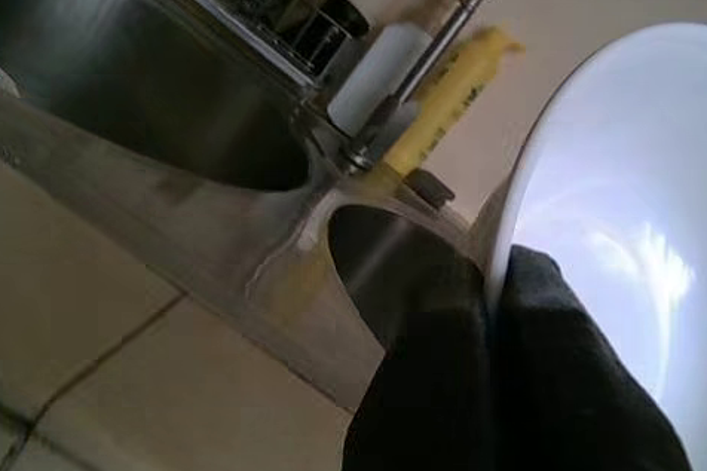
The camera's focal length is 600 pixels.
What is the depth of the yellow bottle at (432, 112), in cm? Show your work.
Real span ~ 18.8 cm
Endpoints: (387, 165), (504, 32)
Span in pixels = sqrt((504 - 387)**2 + (165 - 32)**2) = 177 px
Depth = focal length * real span / span in pixels = 600 * 18.8 / 177 = 63.7 cm
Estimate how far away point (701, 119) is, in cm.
14.9
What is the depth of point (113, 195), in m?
0.220
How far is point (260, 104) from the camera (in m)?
0.570
